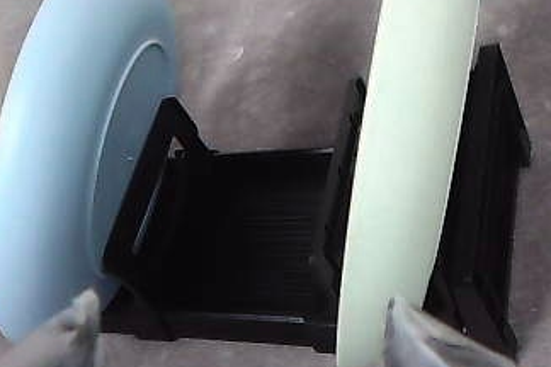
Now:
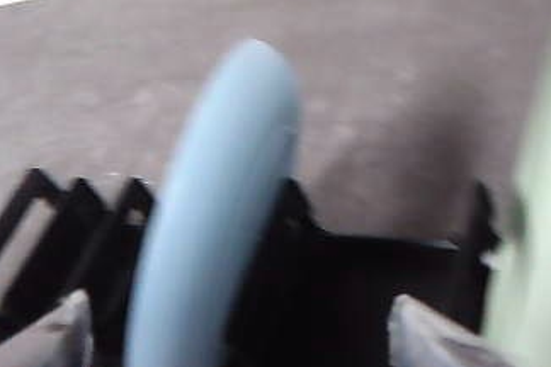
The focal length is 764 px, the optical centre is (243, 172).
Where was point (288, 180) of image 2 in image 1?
[165, 99]
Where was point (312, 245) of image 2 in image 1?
[201, 166]
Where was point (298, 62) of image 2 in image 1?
out of view
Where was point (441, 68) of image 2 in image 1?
out of view
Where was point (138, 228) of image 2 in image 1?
hidden
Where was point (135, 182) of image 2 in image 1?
hidden
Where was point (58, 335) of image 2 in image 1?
on the gripper
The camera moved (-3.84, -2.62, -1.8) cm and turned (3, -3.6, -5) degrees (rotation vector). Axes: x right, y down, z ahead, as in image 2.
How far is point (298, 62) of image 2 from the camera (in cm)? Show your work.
Same point in image 1: out of view, so can't triangulate
Depth ~ 64.1 cm
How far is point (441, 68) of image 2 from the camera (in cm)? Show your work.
Same point in image 1: out of view, so can't triangulate
Depth ~ 55.9 cm
